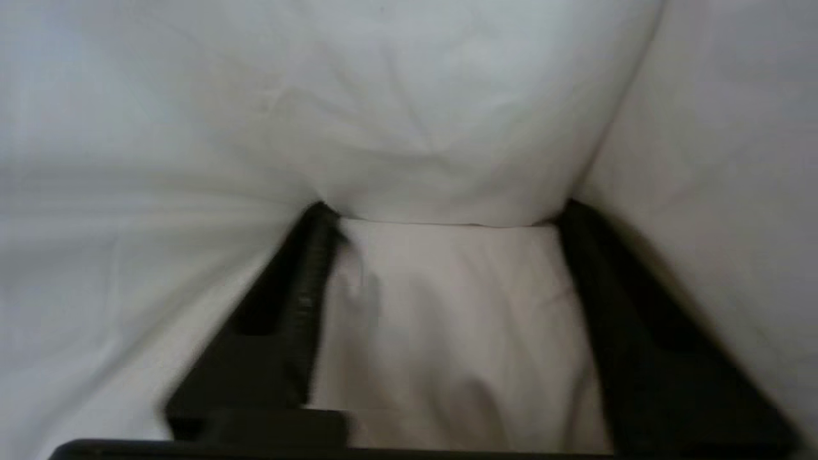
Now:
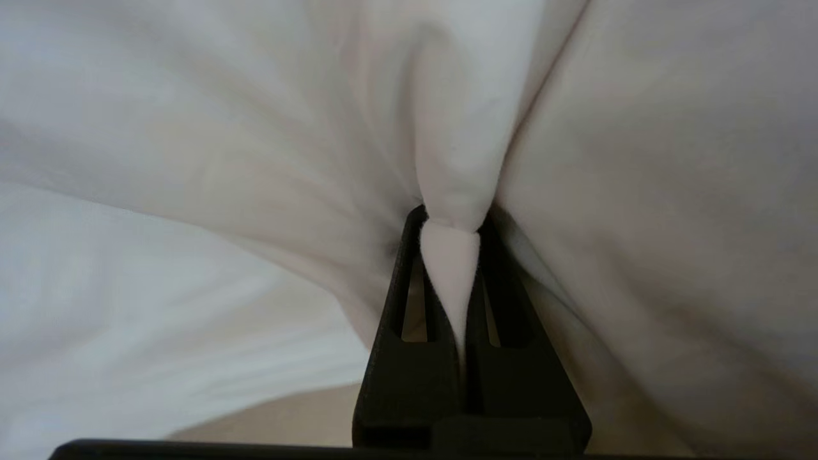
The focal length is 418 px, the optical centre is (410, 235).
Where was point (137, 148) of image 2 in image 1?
out of view
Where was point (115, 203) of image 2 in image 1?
out of view
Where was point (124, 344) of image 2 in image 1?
out of view
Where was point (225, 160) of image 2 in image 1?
out of view
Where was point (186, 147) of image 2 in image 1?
out of view
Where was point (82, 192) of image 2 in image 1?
out of view
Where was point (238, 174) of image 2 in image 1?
out of view
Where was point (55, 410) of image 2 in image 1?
out of view
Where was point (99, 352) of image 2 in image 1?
out of view
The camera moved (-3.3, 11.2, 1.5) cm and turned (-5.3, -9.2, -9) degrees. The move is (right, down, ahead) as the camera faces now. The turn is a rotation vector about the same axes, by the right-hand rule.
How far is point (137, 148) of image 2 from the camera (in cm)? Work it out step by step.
Same point in image 1: out of view, so can't triangulate
Estimated depth ≈ 14.5 cm
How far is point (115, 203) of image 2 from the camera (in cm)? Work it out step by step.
Same point in image 1: out of view, so can't triangulate
Estimated depth ≈ 15.5 cm
